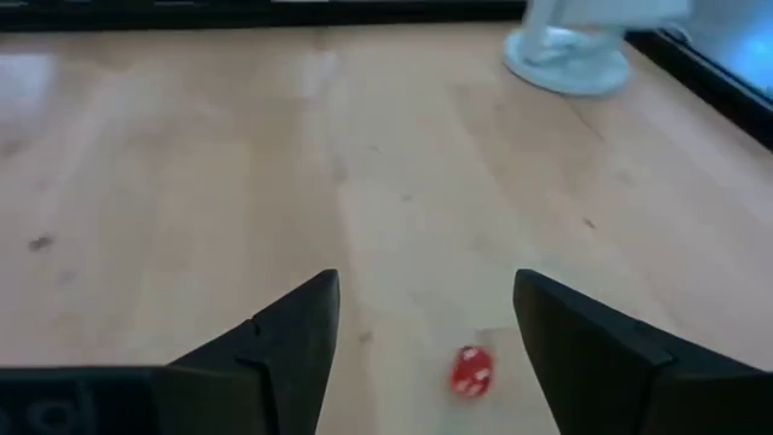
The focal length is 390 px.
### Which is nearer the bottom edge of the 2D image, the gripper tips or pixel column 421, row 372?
Pixel column 421, row 372.

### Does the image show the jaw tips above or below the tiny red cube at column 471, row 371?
Above.

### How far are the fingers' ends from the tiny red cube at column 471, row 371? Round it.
6 cm.

